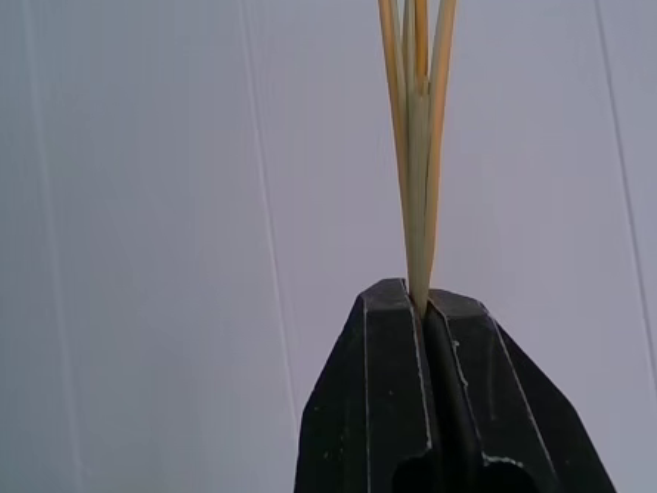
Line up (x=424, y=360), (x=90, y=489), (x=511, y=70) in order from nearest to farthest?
1. (x=424, y=360)
2. (x=511, y=70)
3. (x=90, y=489)

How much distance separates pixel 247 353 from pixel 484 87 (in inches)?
16.00

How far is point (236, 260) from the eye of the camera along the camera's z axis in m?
0.712

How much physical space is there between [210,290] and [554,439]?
69.4 centimetres

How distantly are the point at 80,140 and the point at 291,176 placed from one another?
0.346 metres

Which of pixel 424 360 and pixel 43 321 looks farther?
pixel 43 321

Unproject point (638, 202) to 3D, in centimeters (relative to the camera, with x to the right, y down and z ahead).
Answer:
(28.1, -3.9, 50.8)

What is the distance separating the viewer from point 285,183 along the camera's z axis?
67.7cm

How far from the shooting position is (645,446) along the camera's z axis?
0.511 m

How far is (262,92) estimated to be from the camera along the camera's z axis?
2.256ft

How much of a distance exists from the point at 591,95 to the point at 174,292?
537 mm

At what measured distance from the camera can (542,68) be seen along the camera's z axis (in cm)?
54.1

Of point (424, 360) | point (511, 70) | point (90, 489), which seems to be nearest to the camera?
point (424, 360)

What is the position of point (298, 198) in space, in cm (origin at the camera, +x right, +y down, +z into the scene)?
(-3.2, -5.5, 67.0)

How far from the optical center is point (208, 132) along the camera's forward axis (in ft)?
2.380

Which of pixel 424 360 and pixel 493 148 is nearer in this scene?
pixel 424 360

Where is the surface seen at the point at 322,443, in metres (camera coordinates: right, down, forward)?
(-0.001, 0.021, 0.062)

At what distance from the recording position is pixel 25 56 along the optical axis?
0.874m

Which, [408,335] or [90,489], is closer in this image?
[408,335]

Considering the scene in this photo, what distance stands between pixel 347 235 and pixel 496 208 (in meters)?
0.165

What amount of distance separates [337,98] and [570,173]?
0.261 m

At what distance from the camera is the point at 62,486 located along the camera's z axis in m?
0.884

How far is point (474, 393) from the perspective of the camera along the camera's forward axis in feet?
0.214
